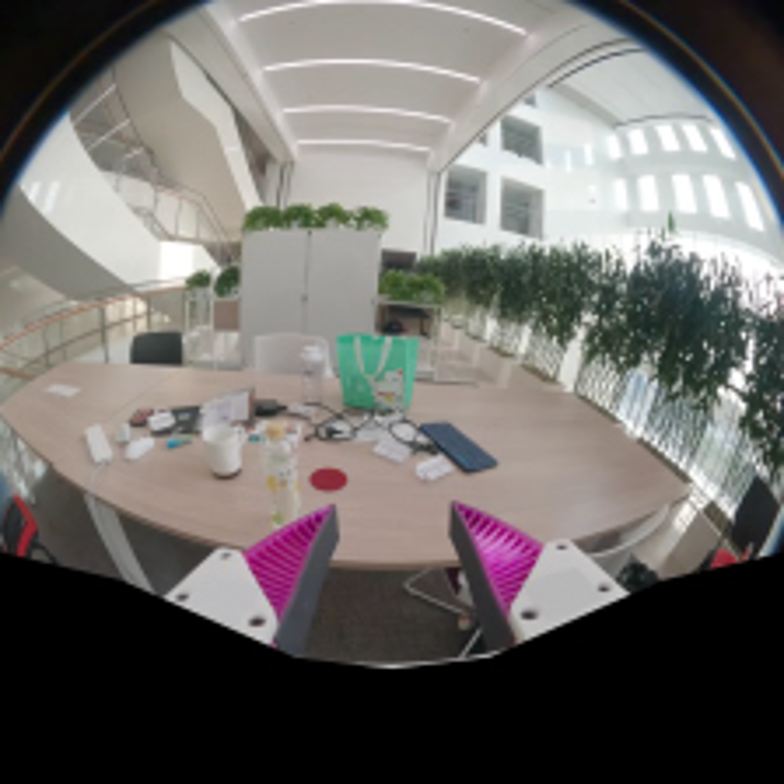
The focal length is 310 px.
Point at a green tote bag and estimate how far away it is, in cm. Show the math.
Location: (379, 369)
Opposite edges: (339, 369), (415, 375)
Size in pixels = √((415 − 339)² + (375 − 369)²) = 76 px
Real size ≈ 25.9 cm
Distance = focal length × real size / size in pixels = 310 × 25.9 / 76 = 105.6 cm
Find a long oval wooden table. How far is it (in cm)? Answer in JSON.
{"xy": [526, 428], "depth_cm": 101.4}
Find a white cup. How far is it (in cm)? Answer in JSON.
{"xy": [229, 446], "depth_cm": 58.9}
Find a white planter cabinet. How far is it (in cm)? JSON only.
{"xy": [309, 281], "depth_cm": 306.3}
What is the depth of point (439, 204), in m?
6.55
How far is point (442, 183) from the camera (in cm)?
628.6
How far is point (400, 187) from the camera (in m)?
6.68
